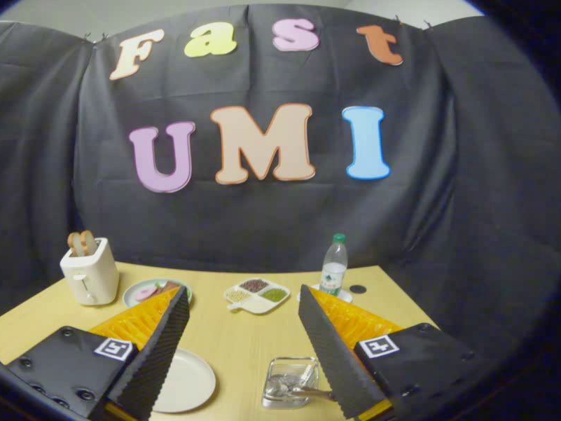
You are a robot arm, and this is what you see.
* **farther from viewpoint the spot at x=127, y=286 vs the table at x=244, y=342:** spot at x=127, y=286
* **estimated depth of the spot at x=185, y=174 (inches):** 32
* **the spot at x=332, y=265 distance to camera (inches):** 22
* **foreground pick, the spot at x=368, y=258 vs the spot at x=195, y=302:** spot at x=195, y=302
* **camera depth of the spot at x=274, y=199 (inches):** 33
* **direct distance the table at x=244, y=342–the spot at x=81, y=114 (inches):** 53
